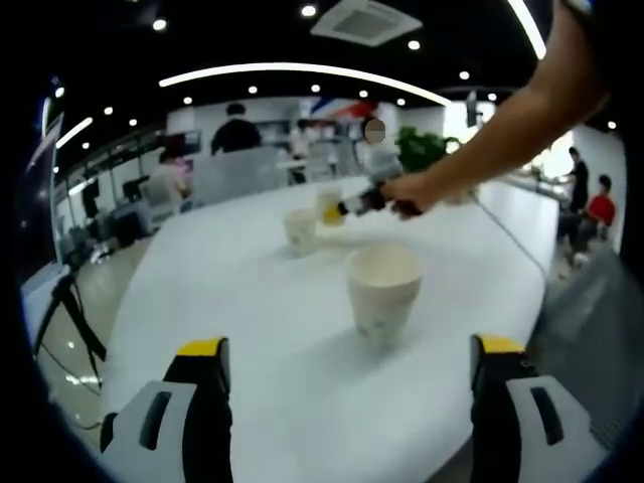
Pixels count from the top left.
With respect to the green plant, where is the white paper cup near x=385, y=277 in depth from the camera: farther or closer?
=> Closer.
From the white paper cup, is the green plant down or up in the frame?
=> Up.
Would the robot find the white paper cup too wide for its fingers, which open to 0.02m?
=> Yes.
